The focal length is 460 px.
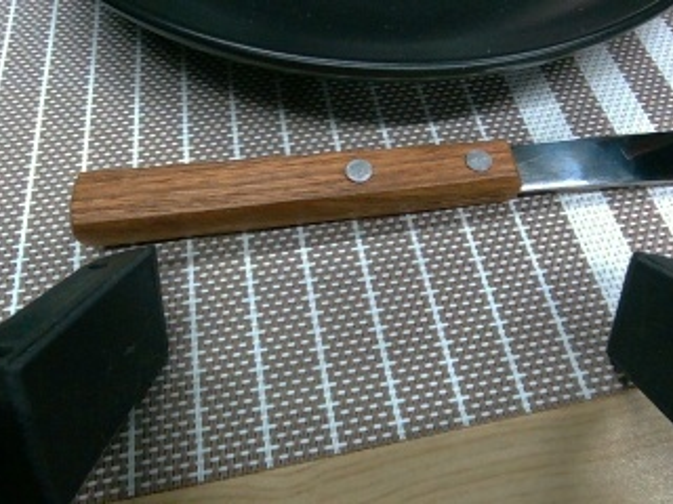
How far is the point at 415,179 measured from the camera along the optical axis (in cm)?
10.2

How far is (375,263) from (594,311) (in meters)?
0.05

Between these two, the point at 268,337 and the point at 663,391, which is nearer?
the point at 663,391

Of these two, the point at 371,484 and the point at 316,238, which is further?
the point at 316,238

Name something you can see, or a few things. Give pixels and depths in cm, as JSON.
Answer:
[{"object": "blade", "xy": [636, 162], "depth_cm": 11.1}]

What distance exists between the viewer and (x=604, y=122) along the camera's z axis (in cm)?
12.1

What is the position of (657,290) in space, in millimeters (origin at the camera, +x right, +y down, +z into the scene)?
(52, 6, 72)

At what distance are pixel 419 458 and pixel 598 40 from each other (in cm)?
9.9

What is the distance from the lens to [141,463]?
87 millimetres

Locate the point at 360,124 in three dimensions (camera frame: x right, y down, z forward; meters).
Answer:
(0.006, -0.034, 0.121)

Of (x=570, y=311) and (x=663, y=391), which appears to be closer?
(x=663, y=391)

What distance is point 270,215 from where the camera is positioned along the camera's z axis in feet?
0.33

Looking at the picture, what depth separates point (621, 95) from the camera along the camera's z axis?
12.5 centimetres

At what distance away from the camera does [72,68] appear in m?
0.13

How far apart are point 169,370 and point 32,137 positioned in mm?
76

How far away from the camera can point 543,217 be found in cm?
10.8

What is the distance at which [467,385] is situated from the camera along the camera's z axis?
0.09 metres

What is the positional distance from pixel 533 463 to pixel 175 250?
87 mm
